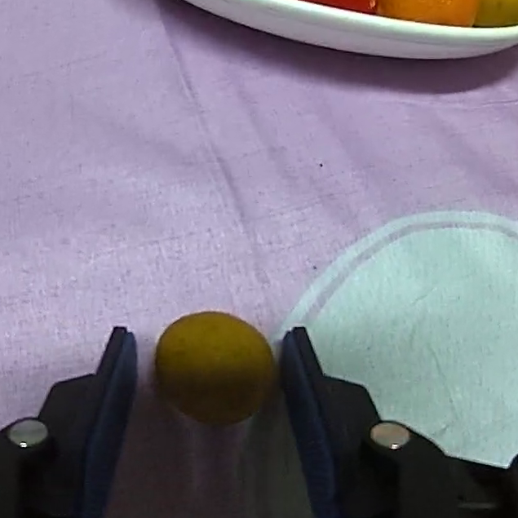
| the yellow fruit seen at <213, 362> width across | 1.1 inches |
